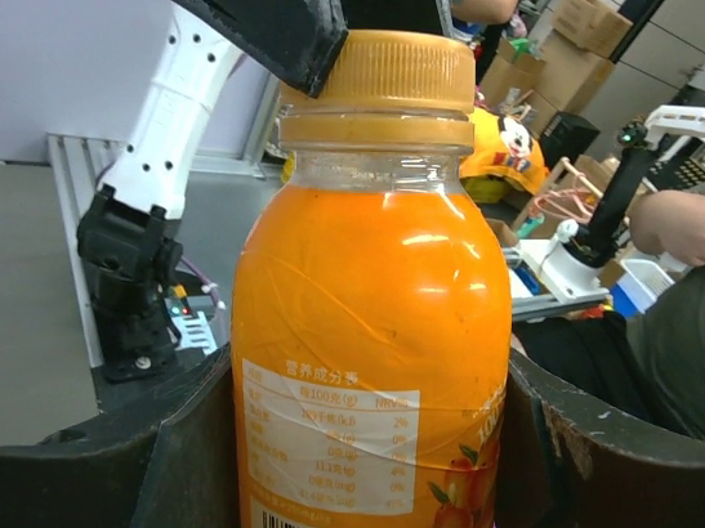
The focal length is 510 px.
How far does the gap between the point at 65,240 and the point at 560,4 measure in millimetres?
3542

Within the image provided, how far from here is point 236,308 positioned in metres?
0.101

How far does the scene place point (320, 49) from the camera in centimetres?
8.7

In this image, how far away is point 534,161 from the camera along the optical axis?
2.863 metres

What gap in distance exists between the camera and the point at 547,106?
3.565m

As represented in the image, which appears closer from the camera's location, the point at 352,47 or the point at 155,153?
the point at 352,47

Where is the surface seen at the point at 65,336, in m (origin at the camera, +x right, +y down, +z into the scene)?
(-0.289, 0.073, 0.508)

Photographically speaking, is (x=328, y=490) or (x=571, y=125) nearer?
(x=328, y=490)

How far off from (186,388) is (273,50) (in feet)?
0.216

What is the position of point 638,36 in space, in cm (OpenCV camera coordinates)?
(177.6, -141.2, 308.8)

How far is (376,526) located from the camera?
0.297ft

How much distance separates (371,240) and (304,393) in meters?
0.030

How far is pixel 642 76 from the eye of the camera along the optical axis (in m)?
3.402

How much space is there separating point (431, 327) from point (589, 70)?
3.731 meters

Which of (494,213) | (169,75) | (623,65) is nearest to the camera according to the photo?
(169,75)

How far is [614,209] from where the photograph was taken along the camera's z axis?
0.838 metres

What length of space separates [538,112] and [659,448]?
3.995m

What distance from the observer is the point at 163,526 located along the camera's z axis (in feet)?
0.258

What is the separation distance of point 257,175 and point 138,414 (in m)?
0.795

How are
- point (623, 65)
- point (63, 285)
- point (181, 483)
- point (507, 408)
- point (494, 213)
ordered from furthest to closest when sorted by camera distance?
point (623, 65) → point (494, 213) → point (63, 285) → point (507, 408) → point (181, 483)

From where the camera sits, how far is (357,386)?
0.086 metres

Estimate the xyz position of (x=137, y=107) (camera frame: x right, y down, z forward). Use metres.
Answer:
(-0.313, -0.228, 0.741)
